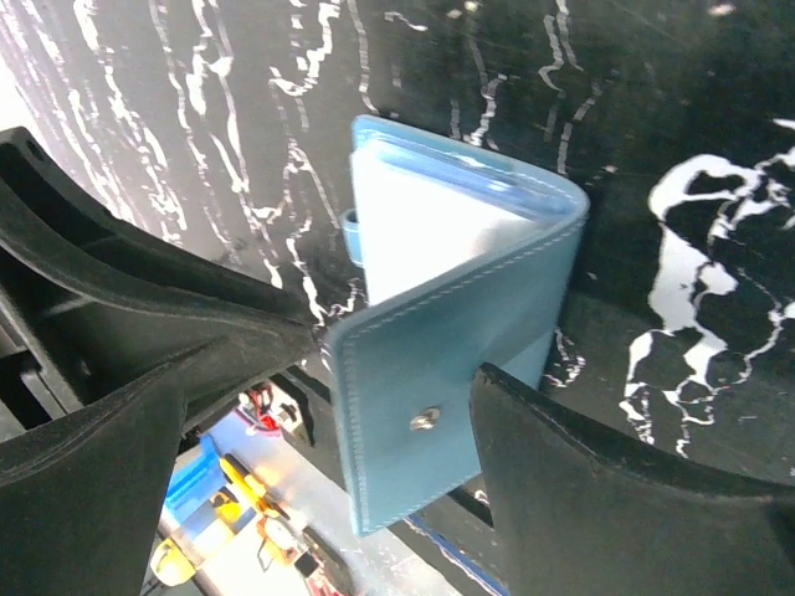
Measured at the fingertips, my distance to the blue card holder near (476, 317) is 44 millimetres.
